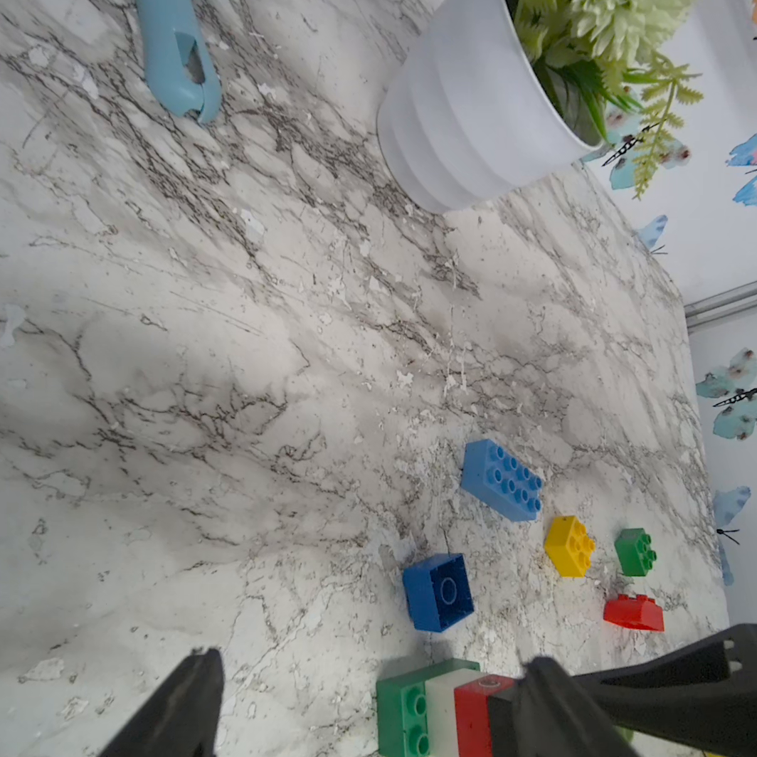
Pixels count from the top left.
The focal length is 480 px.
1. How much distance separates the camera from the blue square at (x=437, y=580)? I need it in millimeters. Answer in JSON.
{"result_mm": 269}
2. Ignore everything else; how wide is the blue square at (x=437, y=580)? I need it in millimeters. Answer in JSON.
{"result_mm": 38}
